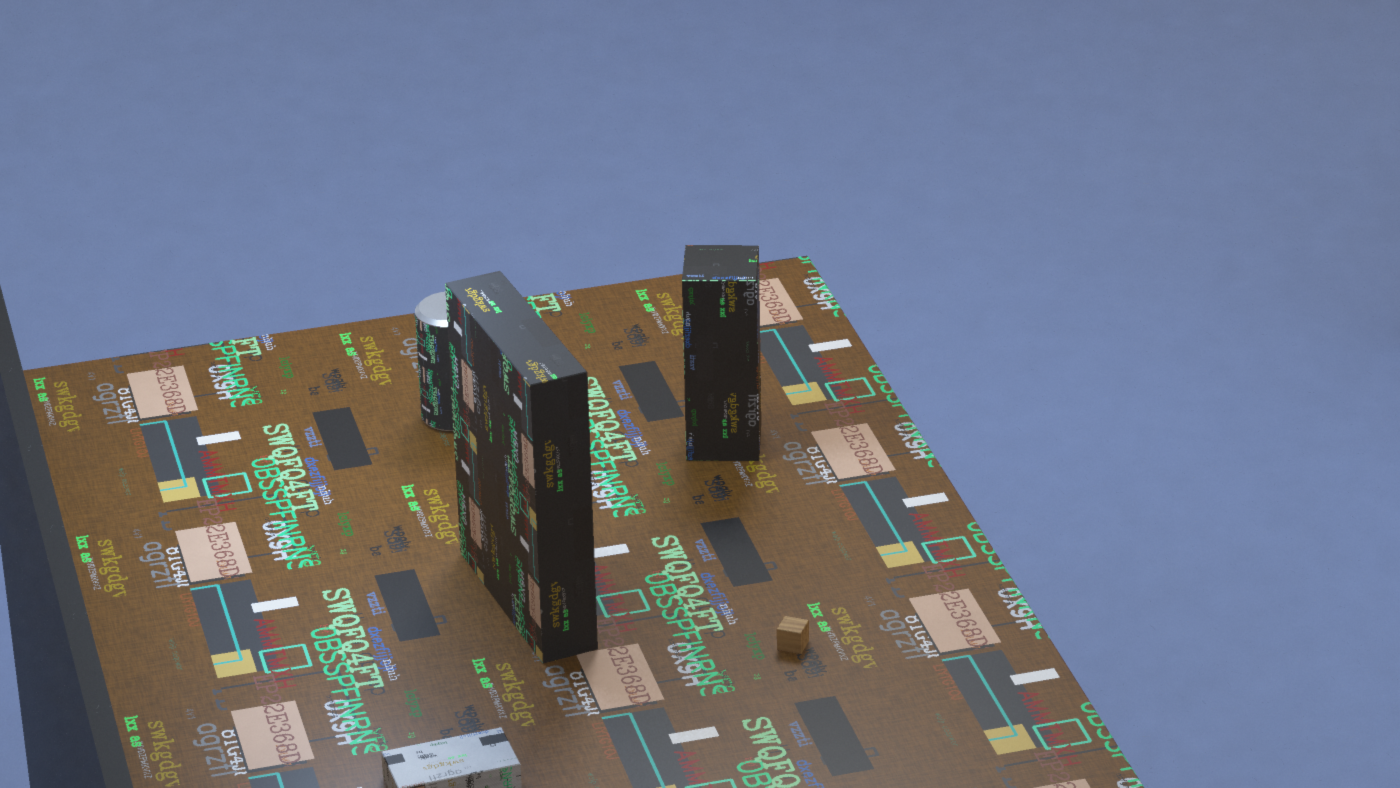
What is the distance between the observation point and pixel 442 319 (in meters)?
3.868

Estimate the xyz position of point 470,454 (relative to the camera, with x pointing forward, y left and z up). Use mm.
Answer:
(3642, 203, -53)

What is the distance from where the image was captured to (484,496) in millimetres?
3631

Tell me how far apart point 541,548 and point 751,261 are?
0.421m

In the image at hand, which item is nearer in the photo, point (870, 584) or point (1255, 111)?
point (870, 584)

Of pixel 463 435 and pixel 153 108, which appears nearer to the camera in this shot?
pixel 463 435

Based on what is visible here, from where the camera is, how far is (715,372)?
3.823m

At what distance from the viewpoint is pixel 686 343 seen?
149.94 inches

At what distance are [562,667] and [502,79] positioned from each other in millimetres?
2747

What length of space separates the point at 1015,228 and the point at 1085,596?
37.43 inches

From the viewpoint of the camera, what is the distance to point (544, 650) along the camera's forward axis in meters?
3.574

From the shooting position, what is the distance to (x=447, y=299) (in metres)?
3.603

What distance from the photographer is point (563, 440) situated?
11.418 feet

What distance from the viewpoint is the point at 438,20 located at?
21.031 feet

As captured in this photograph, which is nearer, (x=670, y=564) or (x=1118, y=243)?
(x=670, y=564)

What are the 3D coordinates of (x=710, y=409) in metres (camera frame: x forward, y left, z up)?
(3.843, -0.010, -0.014)

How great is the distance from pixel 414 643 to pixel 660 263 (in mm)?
2138

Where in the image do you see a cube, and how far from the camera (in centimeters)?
(792, 635), 357.9 centimeters
